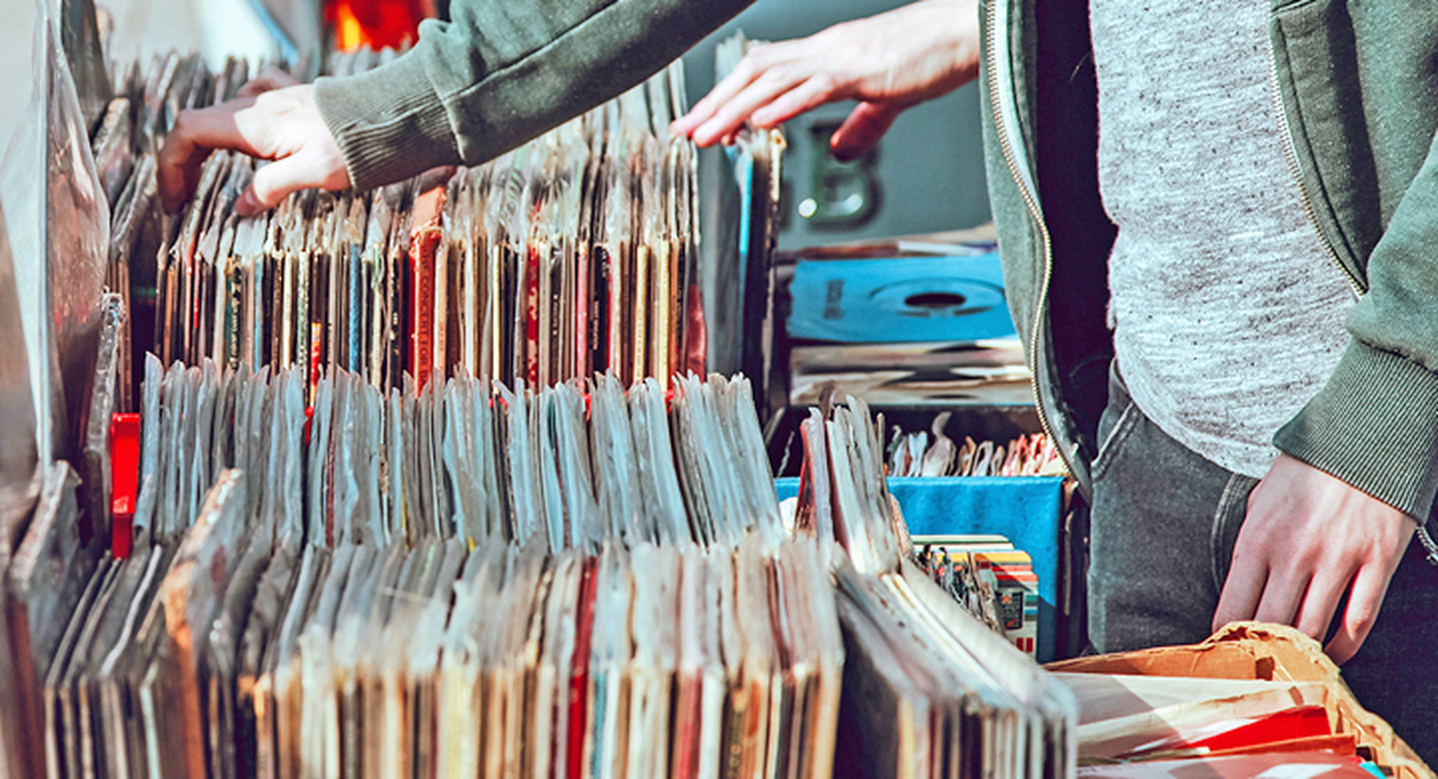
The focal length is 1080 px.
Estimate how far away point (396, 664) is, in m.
0.385
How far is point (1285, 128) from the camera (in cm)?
66.7
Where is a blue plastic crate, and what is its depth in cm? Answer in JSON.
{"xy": [989, 518], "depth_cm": 100.2}
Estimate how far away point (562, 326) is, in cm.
73.1
